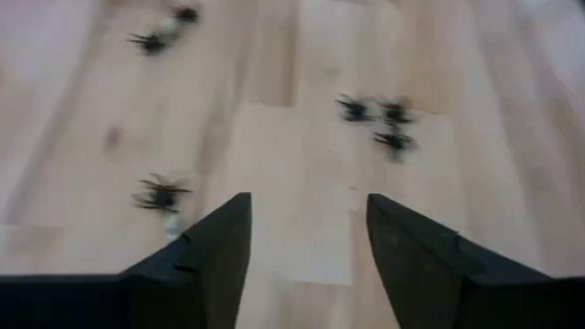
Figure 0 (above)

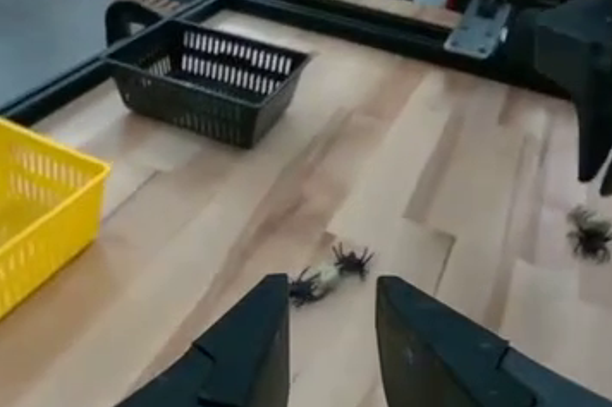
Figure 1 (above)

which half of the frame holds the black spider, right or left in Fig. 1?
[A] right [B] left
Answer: [A]
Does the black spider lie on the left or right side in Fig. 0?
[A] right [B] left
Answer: [B]
